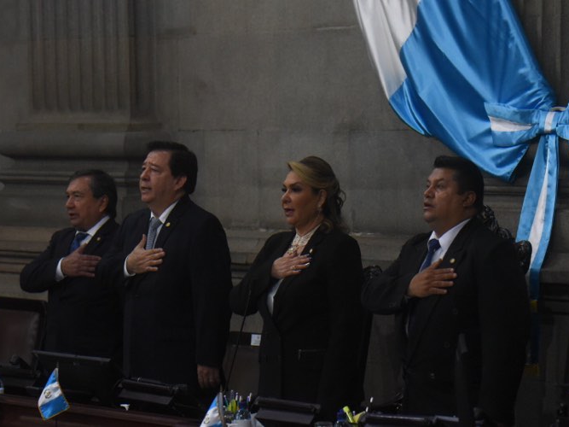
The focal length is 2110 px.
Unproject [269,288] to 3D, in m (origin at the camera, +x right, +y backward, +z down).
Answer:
(-0.07, -9.15, 0.32)

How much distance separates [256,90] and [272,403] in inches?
200

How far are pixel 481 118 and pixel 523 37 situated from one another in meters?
0.50

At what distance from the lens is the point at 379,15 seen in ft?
37.5

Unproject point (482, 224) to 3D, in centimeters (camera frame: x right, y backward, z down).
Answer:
(81, -859, 4)

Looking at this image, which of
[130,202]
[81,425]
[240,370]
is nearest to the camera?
[81,425]

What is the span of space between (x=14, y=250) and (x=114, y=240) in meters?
3.00

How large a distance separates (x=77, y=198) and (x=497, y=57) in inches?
88.0

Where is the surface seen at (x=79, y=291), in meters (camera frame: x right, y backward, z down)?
(-1.01, -10.42, 0.38)

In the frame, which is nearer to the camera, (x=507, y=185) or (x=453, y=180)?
(x=453, y=180)

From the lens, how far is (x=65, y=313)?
10438mm

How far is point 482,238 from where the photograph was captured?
8.38m

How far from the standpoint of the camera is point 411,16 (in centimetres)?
1125

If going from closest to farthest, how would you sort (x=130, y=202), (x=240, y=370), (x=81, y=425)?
(x=81, y=425) → (x=240, y=370) → (x=130, y=202)

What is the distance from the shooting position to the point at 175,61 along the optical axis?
13.1 m

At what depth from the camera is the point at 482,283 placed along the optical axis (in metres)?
8.20

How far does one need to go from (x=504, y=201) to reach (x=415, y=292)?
2.53 meters

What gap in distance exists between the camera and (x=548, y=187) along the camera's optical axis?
10.4 m

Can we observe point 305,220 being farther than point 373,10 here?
No

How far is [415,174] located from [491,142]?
92 cm

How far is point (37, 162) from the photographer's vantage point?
13.8 metres

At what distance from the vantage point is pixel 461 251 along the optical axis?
8.43m

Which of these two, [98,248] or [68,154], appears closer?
[98,248]
